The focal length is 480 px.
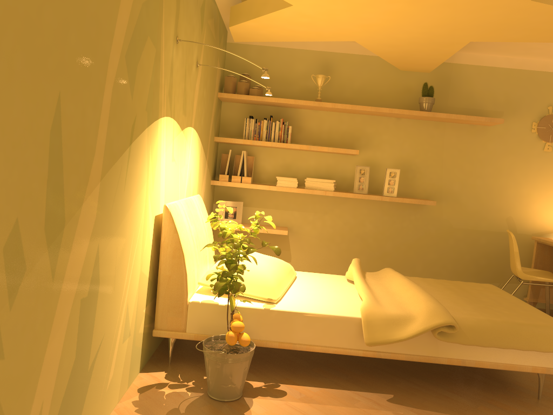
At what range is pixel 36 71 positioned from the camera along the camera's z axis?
4.04 feet

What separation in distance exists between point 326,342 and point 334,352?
64mm

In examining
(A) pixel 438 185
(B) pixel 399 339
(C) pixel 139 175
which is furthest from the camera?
(A) pixel 438 185

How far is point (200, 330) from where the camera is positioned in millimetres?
2589

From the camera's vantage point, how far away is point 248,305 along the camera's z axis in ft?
8.51

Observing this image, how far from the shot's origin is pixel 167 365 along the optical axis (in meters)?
2.65

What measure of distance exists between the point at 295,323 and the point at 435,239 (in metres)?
2.62

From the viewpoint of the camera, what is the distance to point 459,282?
355 centimetres

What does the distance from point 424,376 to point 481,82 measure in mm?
3035

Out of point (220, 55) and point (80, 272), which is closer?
point (80, 272)

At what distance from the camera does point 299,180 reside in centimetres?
470

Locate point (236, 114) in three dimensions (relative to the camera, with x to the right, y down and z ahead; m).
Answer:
(-0.39, -0.90, 4.66)

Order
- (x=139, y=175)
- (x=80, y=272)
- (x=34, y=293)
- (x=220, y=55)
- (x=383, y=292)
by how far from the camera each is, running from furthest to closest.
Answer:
1. (x=220, y=55)
2. (x=383, y=292)
3. (x=139, y=175)
4. (x=80, y=272)
5. (x=34, y=293)

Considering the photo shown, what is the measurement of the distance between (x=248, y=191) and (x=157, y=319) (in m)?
2.28

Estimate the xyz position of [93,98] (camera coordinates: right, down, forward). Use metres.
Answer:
(-0.61, -0.37, 1.60)

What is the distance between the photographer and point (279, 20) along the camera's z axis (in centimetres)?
331

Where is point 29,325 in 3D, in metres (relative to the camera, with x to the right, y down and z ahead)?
(-0.68, 0.32, 1.32)

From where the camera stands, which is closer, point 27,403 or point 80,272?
point 27,403

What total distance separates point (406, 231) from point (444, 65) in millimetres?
1631

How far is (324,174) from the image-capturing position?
4.70 metres

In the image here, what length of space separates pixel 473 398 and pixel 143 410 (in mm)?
1727

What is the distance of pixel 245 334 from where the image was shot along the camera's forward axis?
7.45 feet

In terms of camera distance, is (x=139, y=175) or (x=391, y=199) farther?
(x=391, y=199)
